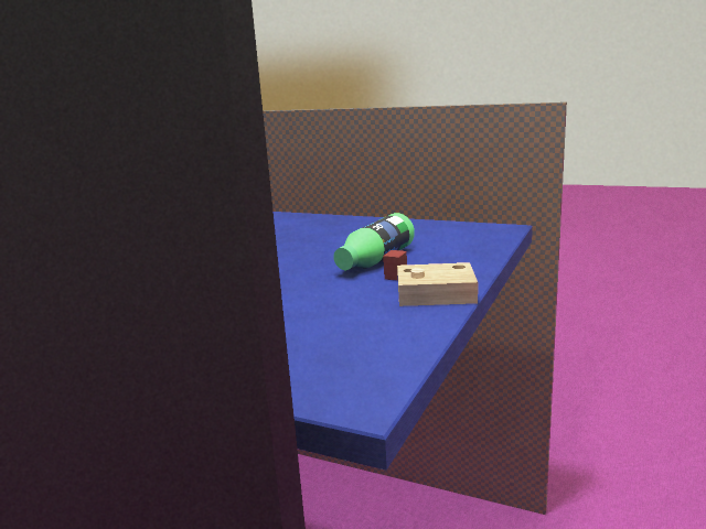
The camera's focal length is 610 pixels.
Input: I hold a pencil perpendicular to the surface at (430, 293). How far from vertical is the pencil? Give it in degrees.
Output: 90
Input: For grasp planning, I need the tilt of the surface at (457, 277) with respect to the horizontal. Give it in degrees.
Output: 1
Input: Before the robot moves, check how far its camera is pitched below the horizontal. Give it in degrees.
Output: 18
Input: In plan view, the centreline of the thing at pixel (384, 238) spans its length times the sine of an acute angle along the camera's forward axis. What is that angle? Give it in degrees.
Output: 57
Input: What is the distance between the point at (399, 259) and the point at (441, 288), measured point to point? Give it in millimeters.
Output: 95
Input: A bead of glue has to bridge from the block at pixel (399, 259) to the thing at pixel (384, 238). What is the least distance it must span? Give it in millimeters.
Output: 20
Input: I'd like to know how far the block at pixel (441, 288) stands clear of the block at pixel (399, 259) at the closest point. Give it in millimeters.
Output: 14
